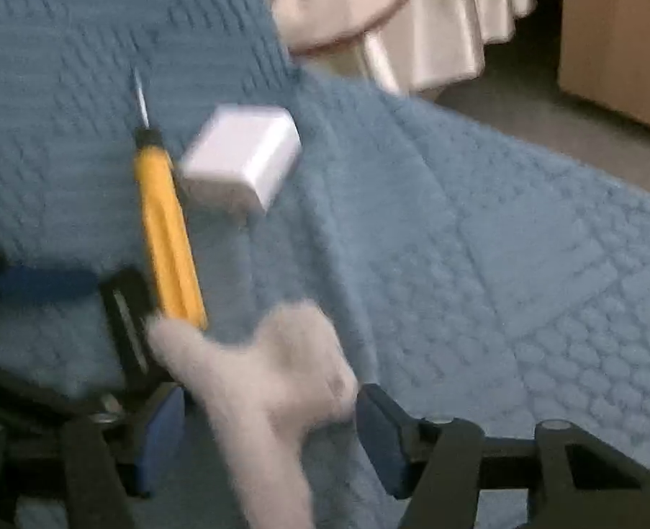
Please report the distance between the lens and the surface at (x=464, y=237). 24.7 cm
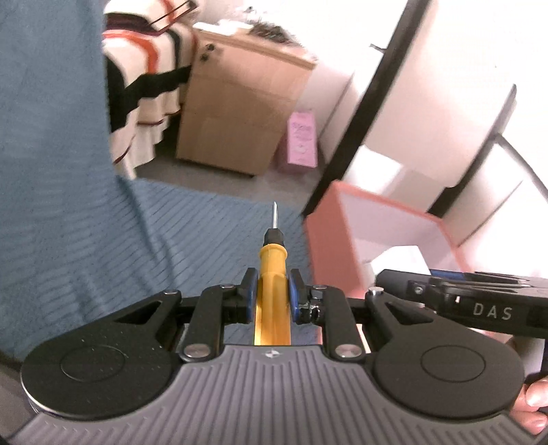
Please report the distance between the lens and the surface at (x=421, y=312). 7.5 cm
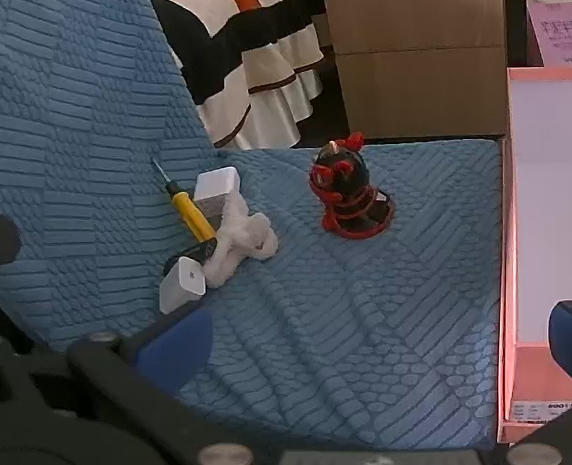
Please report the distance between the lens and the surface at (x=441, y=410). 36.1 cm
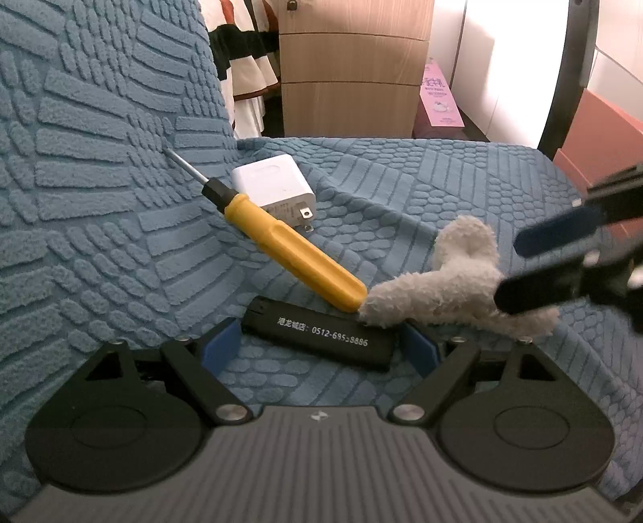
Please report the distance between the lens and the surface at (x=371, y=125). 85.2 cm
